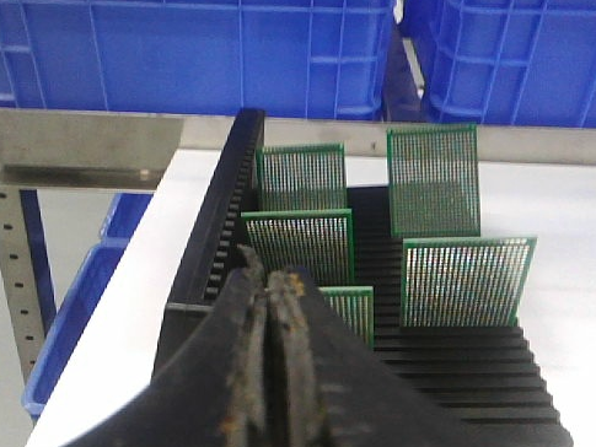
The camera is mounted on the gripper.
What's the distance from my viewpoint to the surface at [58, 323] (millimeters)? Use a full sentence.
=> The surface at [58, 323] has a depth from the camera of 894 mm.
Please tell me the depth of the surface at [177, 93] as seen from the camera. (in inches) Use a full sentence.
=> From where the picture was taken, the surface at [177, 93] is about 23.1 in away.
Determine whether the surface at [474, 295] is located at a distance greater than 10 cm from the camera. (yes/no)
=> Yes.
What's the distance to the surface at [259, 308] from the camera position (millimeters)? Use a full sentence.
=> Measured from the camera, the surface at [259, 308] is 113 mm away.
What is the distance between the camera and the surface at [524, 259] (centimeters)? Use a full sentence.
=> The surface at [524, 259] is at a depth of 30.1 cm.
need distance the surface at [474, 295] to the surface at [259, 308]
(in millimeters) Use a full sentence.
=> The direct distance between the surface at [474, 295] and the surface at [259, 308] works out to 234 mm.
